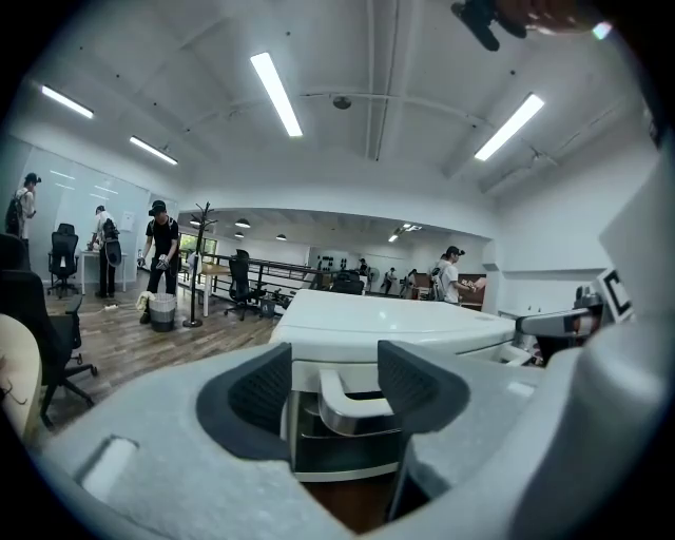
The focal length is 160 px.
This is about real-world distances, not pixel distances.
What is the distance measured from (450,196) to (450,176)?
1.330ft

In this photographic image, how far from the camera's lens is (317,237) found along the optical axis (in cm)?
463.1

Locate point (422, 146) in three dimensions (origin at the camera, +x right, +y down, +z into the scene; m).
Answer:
(1.561, -2.179, 2.260)

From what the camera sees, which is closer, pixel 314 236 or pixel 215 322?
pixel 215 322

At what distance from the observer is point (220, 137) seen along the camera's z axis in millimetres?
2508

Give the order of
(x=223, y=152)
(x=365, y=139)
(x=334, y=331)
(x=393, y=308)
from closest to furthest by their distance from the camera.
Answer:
(x=334, y=331) → (x=393, y=308) → (x=365, y=139) → (x=223, y=152)

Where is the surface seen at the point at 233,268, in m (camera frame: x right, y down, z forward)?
(-1.672, 0.037, 2.332)

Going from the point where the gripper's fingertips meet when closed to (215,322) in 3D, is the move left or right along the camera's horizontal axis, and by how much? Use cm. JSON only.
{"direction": "left", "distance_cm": 186.2}

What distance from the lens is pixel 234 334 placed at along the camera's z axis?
6.112 ft

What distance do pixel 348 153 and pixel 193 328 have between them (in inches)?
160.46

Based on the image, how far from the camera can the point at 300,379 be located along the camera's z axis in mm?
115

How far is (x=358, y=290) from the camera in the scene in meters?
2.450

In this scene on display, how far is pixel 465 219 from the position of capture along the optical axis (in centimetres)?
262.7

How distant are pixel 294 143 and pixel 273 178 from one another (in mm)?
892

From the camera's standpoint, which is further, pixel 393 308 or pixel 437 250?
pixel 437 250

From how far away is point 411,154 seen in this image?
2.541 m

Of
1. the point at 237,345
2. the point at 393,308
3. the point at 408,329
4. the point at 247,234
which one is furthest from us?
the point at 247,234

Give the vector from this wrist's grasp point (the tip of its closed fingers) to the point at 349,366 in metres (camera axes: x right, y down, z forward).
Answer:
(0.003, 0.031, 0.010)

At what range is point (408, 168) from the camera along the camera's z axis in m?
2.768

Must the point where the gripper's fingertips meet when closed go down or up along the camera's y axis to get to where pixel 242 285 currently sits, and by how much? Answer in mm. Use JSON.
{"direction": "down", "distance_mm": 257}

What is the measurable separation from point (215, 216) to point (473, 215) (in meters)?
7.298

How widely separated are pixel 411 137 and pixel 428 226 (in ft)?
5.423

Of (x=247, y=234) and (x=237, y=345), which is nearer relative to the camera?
(x=237, y=345)

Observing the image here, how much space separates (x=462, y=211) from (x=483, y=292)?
1.961 meters

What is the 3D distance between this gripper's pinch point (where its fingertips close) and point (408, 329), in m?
0.096

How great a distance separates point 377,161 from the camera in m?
2.839

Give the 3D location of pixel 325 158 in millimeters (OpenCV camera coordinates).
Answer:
(-225, -2253, 2952)
